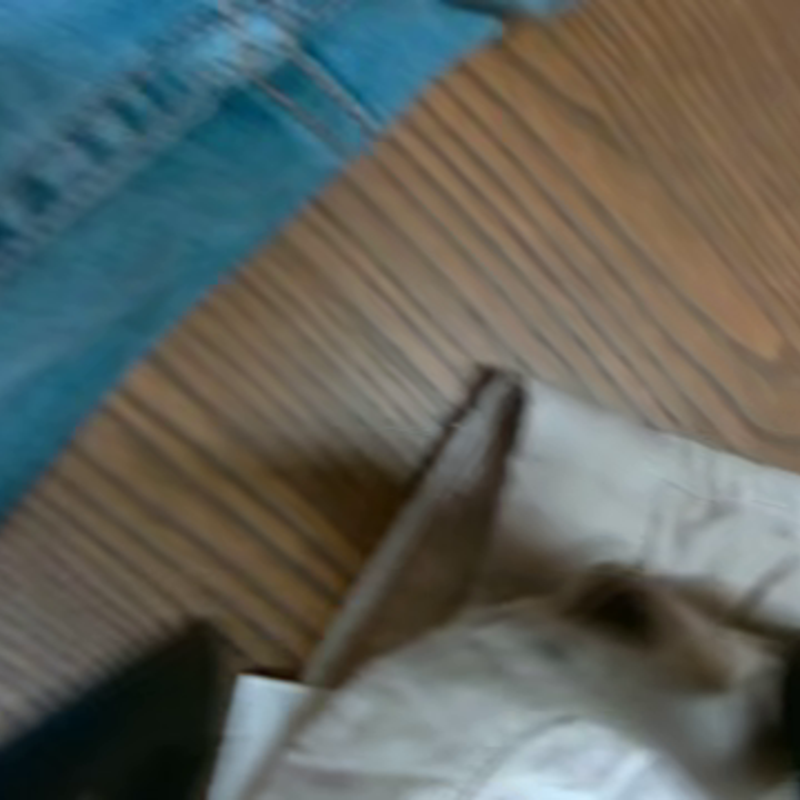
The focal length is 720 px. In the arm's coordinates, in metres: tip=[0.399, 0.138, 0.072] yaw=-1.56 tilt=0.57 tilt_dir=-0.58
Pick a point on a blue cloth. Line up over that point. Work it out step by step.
Blue cloth: pixel (61, 152)
Going straight down, the gripper lands at: (385, 546)
Gap right in the picture ≈ -0.059 m
Gap up in the picture ≈ 0.071 m
Picture right, in the arm's axes = (cos(yaw), sin(yaw)) = (cos(-1.56), sin(-1.56)) = (0.011, -1.000)
Picture up, in the arm's axes = (-sin(yaw), cos(yaw)) = (1.000, 0.011)
Move = gap right × picture right + gap up × picture up = -0.059 × (0.011, -1.000) + 0.071 × (1.000, 0.011) = (0.070, 0.060) m
New position = tip + move = (0.399, 0.138) + (0.070, 0.060) = (0.469, 0.198) m
Length of the move = √(0.070² + 0.060²) = 0.092 m
Lined up before the move (within 0.02 m)? 0.092 ≥ 0.02, so no
